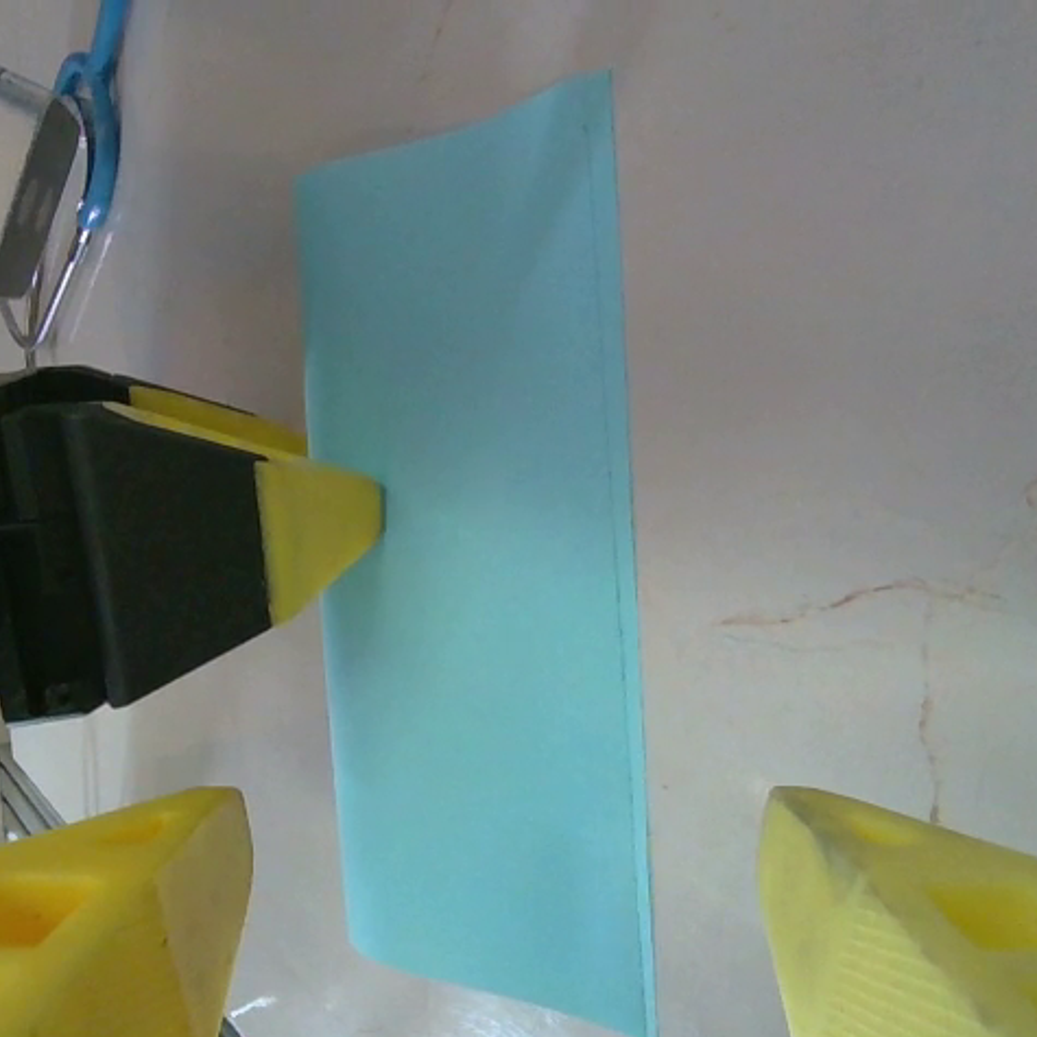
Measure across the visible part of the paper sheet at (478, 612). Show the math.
Real size ~ 20.7 cm
Endpoints: (454, 134), (497, 989)
Apparent size = sqrt((497 - 454)**2 + (989 - 134)**2) = 856 px
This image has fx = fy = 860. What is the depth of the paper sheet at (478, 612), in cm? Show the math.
Depth = focal length * real size / apparent size = 860 * 20.7 / 856 = 20.8 cm
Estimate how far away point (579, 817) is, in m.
0.186
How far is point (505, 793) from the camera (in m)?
0.205
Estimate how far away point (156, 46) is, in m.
0.312
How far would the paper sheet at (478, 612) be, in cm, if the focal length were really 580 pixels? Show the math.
Depth = focal length * real size / apparent size = 580 * 20.7 / 856 = 14.0 cm
